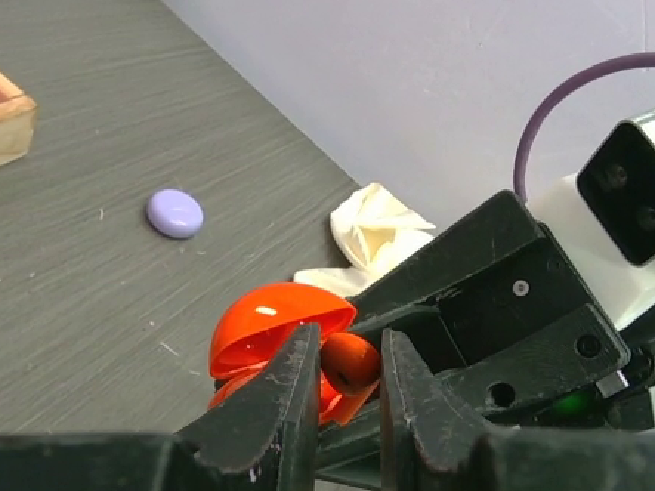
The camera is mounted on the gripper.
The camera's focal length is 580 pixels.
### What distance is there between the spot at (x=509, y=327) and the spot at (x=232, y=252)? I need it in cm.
Estimated: 37.8 cm.

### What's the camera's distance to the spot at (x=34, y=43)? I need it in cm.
It's roughly 59.9 cm from the lens.

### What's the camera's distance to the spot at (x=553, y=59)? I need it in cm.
About 63.8 cm.

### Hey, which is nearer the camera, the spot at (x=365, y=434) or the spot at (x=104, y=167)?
The spot at (x=365, y=434) sits closer.

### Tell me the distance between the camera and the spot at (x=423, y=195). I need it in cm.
77.0 cm or so.

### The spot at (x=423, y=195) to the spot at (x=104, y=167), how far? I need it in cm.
It's about 40.4 cm.

